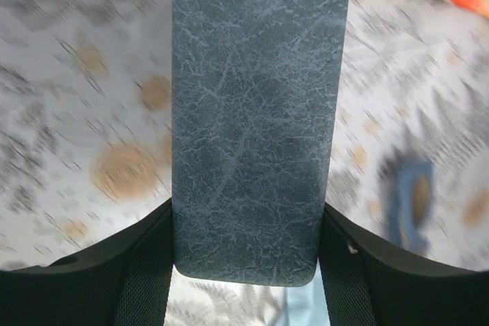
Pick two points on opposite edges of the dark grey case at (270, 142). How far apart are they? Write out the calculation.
Actual size ≈ 5.9 cm
Endpoints: (173, 141), (331, 143)
Size in pixels = √((331 - 173)² + (143 - 141)²) = 158 px
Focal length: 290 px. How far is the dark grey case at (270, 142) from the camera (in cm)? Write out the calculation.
Depth = focal length × actual size / size in pixels = 290 × 5.9 / 158 = 10.8 cm
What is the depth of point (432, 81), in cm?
23.8
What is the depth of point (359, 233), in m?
0.10
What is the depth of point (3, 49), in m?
0.14
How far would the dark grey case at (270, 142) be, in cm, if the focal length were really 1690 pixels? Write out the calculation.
Depth = focal length × actual size / size in pixels = 1690 × 5.9 / 158 = 63.1 cm
